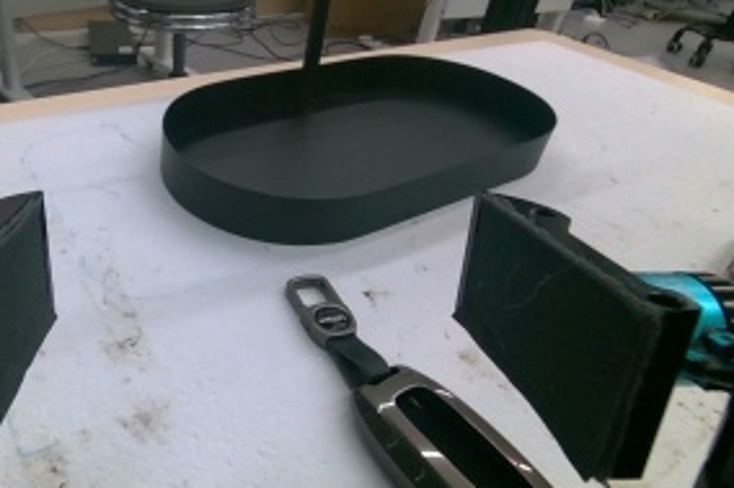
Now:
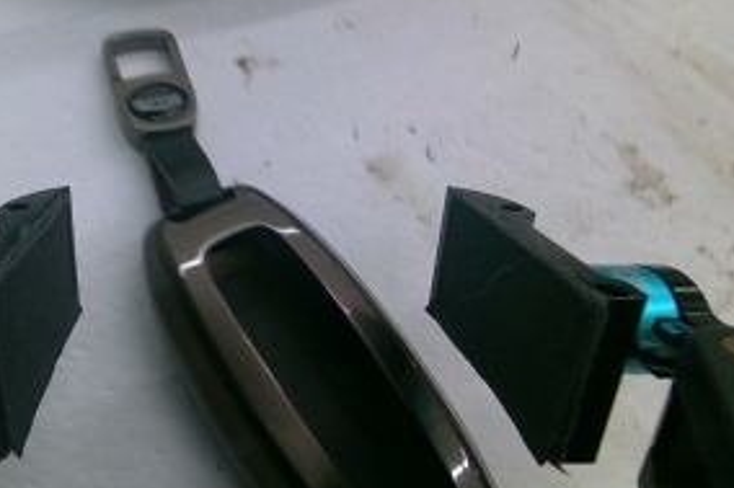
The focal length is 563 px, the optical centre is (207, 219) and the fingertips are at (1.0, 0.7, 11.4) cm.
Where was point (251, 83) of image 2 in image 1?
[376, 306]
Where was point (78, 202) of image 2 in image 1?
[295, 379]
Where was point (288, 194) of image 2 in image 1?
[418, 372]
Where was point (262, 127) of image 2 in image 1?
[390, 333]
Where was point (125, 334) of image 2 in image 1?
[346, 454]
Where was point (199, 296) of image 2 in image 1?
[396, 422]
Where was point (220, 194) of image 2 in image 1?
[390, 370]
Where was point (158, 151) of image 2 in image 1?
[342, 347]
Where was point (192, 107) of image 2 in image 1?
[353, 321]
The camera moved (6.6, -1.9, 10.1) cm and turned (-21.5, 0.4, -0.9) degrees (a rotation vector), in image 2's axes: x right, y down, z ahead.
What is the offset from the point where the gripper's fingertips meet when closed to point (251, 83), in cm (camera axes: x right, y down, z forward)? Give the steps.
In image 1: (376, 306)
Lens distortion: small
Corrected for the turn = (376, 306) rotated by (21.5, -0.4, 0.9) degrees = (374, 95)
Disparity in x = 374 − 251 = 123 px
Pixels from centre = 374 − 207 = 167 px
Depth = (focal length × move right − pixels from centre × move ahead) ÷ disparity = (563 × 6.6 − 167 × 10.1) ÷ 123 = (3715.8 − 1686.7) ÷ 123 = 2029.1 ÷ 123 = 16.5 cm
Right of the camera = (x − centre x) × depth ÷ focal length = (251 − 207) × 16.5 ÷ 563 = 1.3 cm
Down from the camera = (y − centre y) × depth ÷ focal length = (83 − 219) × 16.5 ÷ 563 = -4.0 cm
Offset = (right, down, depth) − fingertips = (1.3, -4.0, 16.5) − (1.0, 0.7, 11.4) = (0.3, -4.7, 5.1) cm
Between the fingers? no
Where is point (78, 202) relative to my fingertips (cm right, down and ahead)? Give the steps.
In image 1: (295, 379)
Lens distortion: small
Corrected for the turn = (295, 379) rotated by (21.5, -0.4, 0.9) degrees = (287, 165)
Disparity in x = 287 − 78 = 209 px
Pixels from centre = 287 − 207 = 80 px
Depth = (focal length × move right − pixels from centre × move ahead) ÷ disparity = (563 × 6.6 − 80 × 10.1) ÷ 209 = (3715.8 − 808) ÷ 209 = 2907.8 ÷ 209 = 13.9 cm
Right of the camera = (x − centre x) × depth ÷ focal length = (78 − 207) × 13.9 ÷ 563 = -3.2 cm
Down from the camera = (y − centre y) × depth ÷ focal length = (202 − 219) × 13.9 ÷ 563 = -0.4 cm
Offset = (right, down, depth) − fingertips = (-3.2, -0.4, 13.9) − (1.0, 0.7, 11.4) = (-4.2, -1.1, 2.5) cm
Between the fingers? no
